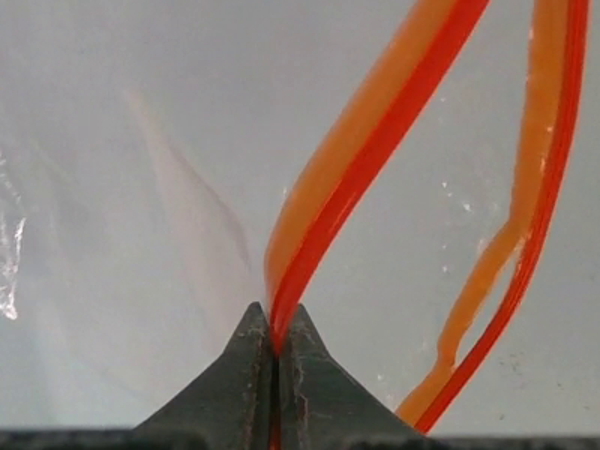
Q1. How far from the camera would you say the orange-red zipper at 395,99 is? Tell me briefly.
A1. That's 28.0 centimetres.

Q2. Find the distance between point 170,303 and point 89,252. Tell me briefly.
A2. About 4.8 centimetres.

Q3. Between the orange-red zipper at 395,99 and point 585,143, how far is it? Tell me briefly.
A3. They're about 8.3 centimetres apart.

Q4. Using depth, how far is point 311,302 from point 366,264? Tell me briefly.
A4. Straight line: 3.3 centimetres.

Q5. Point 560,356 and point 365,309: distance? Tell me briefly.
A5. I get 9.5 centimetres.

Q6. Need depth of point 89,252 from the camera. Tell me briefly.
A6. 31.9 centimetres from the camera.

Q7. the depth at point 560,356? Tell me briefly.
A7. Around 30.7 centimetres.

